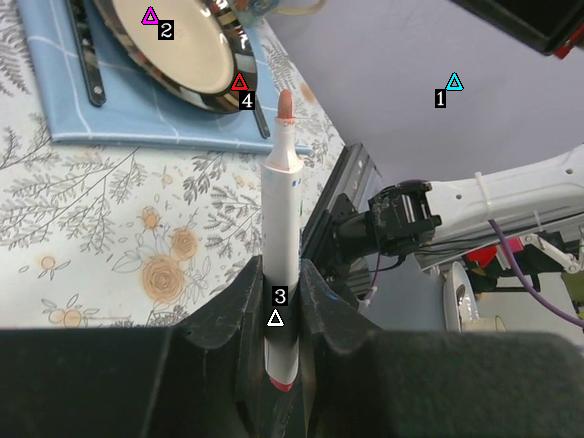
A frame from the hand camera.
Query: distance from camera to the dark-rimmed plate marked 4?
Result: approximately 45.3 centimetres
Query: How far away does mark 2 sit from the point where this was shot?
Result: approximately 38.0 centimetres
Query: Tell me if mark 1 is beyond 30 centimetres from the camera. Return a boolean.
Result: true
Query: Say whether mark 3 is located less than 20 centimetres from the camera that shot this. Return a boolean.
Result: true
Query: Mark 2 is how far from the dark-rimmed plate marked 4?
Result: approximately 12.2 centimetres
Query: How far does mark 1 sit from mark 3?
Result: approximately 65.4 centimetres
